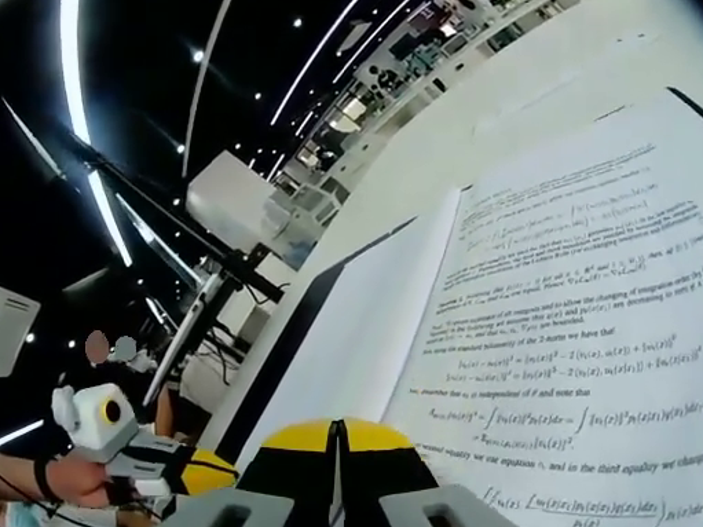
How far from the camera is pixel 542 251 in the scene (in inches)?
4.25

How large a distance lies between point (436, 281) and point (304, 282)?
0.365 meters

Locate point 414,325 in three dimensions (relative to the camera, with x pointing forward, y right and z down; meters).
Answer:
(0.153, 0.035, 0.033)

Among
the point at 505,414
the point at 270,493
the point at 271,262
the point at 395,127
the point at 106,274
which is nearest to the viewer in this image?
the point at 270,493

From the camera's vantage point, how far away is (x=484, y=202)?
17.3 cm

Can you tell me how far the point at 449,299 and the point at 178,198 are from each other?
5.255m

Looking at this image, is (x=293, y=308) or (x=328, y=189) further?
(x=328, y=189)

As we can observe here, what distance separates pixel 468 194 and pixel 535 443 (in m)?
0.177

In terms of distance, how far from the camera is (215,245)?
0.597 m

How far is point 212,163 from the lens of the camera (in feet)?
14.390

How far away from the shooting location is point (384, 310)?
0.645 feet

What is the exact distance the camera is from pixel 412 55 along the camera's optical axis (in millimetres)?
4245

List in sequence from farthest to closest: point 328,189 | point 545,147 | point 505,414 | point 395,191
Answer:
point 328,189
point 395,191
point 545,147
point 505,414

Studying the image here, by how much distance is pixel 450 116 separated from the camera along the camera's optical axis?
1.558 ft

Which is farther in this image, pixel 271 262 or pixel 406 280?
pixel 271 262

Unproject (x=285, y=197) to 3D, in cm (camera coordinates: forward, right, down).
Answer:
(379.0, -87.4, -90.2)

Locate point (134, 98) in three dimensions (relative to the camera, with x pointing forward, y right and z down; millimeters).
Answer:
(2104, -2266, -1889)

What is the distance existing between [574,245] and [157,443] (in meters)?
0.355

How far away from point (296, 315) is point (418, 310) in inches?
10.39

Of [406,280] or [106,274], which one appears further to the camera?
[106,274]

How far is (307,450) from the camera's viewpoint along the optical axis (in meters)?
0.076

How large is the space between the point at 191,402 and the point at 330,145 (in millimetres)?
4250

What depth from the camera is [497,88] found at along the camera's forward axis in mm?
357
